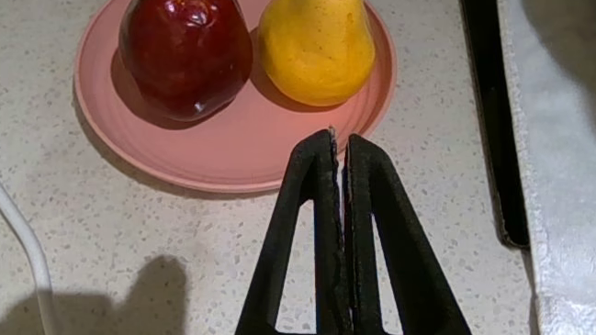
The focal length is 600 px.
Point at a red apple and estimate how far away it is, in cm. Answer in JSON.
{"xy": [185, 43], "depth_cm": 29.0}
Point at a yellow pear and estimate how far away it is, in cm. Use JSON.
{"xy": [315, 27], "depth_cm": 31.2}
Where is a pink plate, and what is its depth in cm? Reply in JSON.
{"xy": [221, 153], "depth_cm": 33.4}
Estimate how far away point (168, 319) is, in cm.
28.6
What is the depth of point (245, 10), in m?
0.390
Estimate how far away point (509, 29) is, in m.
0.382
